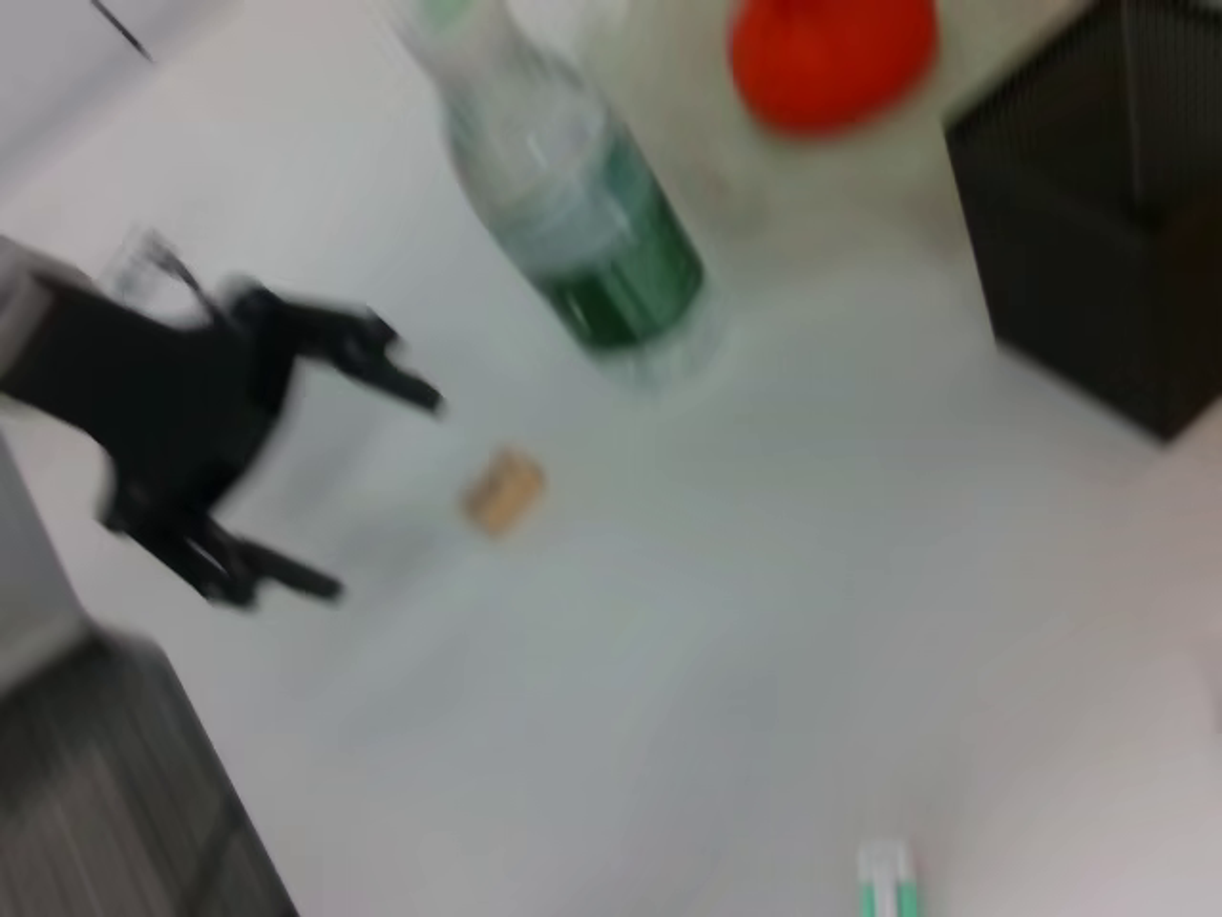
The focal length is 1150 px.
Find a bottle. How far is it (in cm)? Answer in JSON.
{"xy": [558, 180], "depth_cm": 36.4}
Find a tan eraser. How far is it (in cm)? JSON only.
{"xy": [506, 491], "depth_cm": 44.2}
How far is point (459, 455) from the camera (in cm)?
47.7
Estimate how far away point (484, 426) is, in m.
0.480
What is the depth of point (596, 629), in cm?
40.8
